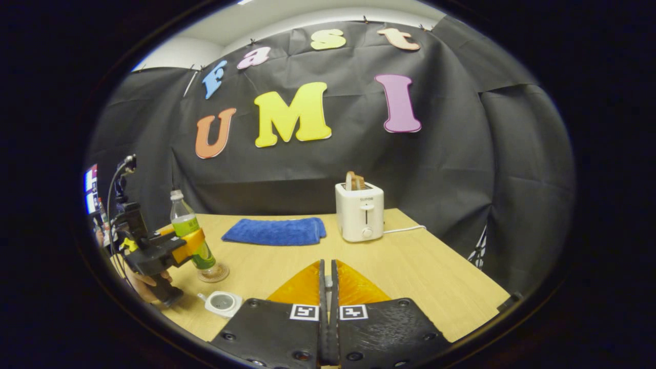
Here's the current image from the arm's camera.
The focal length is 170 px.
**Question:** which is nearer, point <328, 180> or point <404, 149>
**Answer:** point <404, 149>

**Question:** Give me the range from the camera to point <352, 97>. Report lengths in inches.
**Answer:** 21.8 inches

**Question:** Depth reading at point <293, 246>? Report lengths in inches.
**Answer:** 19.2 inches

**Question:** Give an estimate of the distance between point <404, 149> and point <429, 120>. Report lengths in inches.
**Answer:** 7.1 inches

**Question:** Depth check: which is nearer the camera, point <220, 116> or point <429, 120>?
**Answer:** point <429, 120>

**Question:** What's the depth to point <330, 224>? Report lengths in inches.
**Answer:** 25.0 inches

